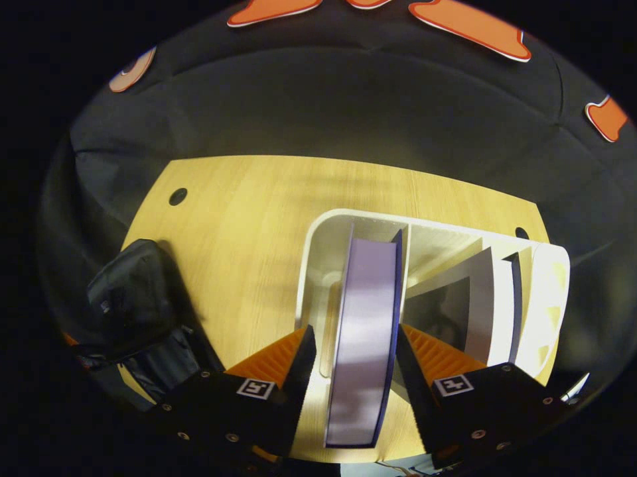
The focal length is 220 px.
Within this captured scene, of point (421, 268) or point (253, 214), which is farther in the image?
point (253, 214)

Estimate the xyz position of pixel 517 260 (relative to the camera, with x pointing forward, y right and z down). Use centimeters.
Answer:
(9.8, 13.6, 1.6)

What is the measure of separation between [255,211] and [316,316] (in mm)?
244

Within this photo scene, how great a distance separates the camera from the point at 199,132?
36.2 cm

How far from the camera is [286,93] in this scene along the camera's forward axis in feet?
0.816

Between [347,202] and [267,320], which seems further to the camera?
[347,202]

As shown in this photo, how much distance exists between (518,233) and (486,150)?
256 millimetres

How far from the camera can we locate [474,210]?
368 millimetres

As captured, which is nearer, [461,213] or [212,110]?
[212,110]

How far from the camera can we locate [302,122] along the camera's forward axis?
32.3 centimetres

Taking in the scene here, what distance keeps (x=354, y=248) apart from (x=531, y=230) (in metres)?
0.546

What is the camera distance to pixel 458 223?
0.356m

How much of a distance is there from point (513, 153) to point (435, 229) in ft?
0.951

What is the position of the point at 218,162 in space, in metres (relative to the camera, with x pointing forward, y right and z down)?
(0.474, -0.263, -0.219)

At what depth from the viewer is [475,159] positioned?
0.944 feet

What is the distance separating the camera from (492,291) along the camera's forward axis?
0.313ft

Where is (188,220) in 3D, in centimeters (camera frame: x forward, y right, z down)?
(40.0, -28.6, -4.6)

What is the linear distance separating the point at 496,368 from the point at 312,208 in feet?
1.224

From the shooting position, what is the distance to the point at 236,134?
374mm

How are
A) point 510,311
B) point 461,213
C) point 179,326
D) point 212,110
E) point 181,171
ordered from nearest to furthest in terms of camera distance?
point 510,311, point 179,326, point 212,110, point 461,213, point 181,171

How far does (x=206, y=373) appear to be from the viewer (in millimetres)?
70

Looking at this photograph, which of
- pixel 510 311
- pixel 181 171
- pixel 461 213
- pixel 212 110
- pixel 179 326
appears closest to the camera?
pixel 510 311

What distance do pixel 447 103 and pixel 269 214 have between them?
36.0 centimetres
